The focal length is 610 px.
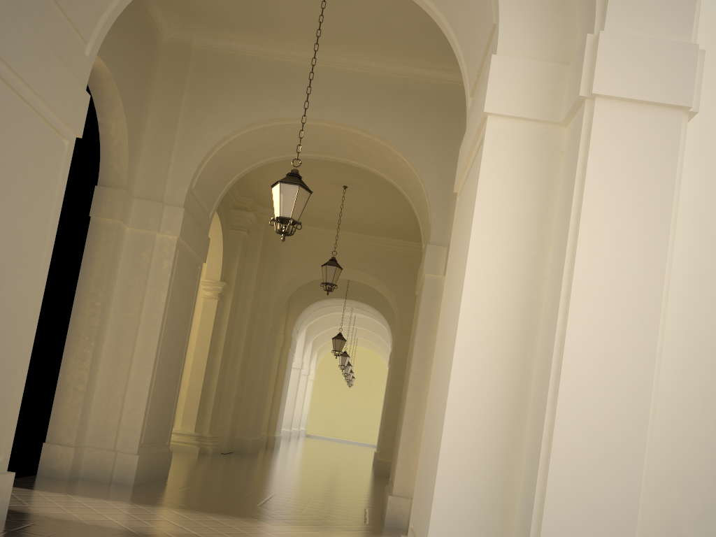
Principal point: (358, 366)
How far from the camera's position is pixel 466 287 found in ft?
13.6

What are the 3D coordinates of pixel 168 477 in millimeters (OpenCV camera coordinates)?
(-3064, 1792, 9882)

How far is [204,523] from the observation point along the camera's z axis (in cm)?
667

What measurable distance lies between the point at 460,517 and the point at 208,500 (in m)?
5.09

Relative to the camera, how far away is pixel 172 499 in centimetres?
785

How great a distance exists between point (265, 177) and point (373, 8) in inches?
267

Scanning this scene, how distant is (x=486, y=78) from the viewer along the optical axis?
4377 millimetres

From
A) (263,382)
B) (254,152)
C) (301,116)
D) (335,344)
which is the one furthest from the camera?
(335,344)

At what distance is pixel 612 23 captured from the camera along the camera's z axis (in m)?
3.88

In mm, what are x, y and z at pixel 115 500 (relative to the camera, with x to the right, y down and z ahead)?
(-2836, 1573, 7147)

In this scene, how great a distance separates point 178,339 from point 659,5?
761cm

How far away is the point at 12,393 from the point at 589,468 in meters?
4.73

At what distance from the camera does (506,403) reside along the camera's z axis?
4055 mm

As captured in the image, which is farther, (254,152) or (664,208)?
(254,152)

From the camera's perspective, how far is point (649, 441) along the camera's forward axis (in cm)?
366

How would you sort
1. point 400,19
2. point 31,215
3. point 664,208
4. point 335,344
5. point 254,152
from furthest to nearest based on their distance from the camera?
point 335,344 > point 254,152 > point 400,19 > point 31,215 > point 664,208

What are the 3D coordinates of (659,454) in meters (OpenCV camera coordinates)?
(2.66, 0.77, 5.39)

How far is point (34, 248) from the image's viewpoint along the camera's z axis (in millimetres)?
5347

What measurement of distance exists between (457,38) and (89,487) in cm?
666

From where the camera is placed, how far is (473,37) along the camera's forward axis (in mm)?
5164

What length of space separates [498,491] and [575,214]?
71.8 inches

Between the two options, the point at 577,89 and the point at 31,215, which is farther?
the point at 31,215
